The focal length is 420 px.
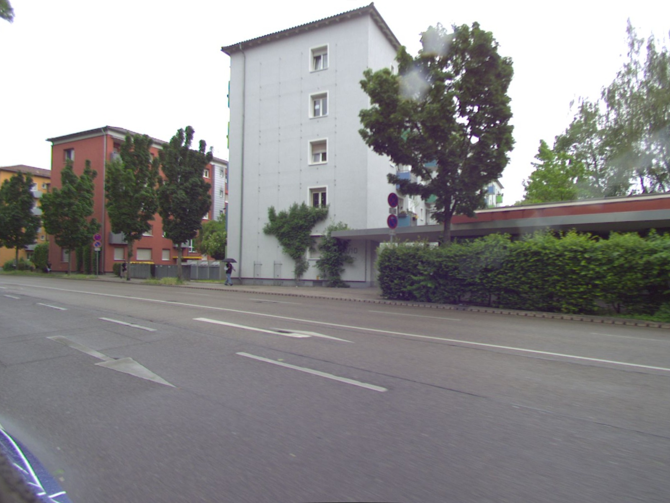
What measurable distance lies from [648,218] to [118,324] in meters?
15.2

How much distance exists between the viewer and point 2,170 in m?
66.8

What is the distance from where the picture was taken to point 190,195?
27.3 meters

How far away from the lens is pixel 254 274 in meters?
26.8

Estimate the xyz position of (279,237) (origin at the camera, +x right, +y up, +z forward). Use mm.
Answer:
(-3341, 854, 25814)

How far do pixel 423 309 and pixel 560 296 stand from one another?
4.14 metres

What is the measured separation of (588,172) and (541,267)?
2672 centimetres

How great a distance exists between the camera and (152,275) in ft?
116

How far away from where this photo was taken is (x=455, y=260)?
14.1 meters

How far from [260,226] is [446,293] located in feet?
50.4

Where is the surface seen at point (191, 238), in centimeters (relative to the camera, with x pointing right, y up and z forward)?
(-963, 85, 2854)

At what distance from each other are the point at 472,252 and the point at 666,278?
5.35 meters

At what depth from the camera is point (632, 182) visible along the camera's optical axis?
28.8 m

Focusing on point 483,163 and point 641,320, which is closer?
point 641,320

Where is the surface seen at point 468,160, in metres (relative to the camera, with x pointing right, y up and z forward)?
(4.92, 3.23, 15.09)

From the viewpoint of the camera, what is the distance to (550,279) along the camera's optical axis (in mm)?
12142

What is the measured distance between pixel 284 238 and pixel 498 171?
1408 cm

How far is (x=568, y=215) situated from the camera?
1649cm

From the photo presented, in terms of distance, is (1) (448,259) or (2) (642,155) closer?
(1) (448,259)

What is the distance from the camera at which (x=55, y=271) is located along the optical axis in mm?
49558

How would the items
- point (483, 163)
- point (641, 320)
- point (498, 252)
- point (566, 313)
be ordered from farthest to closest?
1. point (483, 163)
2. point (498, 252)
3. point (566, 313)
4. point (641, 320)

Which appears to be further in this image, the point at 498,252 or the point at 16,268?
the point at 16,268

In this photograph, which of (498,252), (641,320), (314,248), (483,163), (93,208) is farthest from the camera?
(93,208)
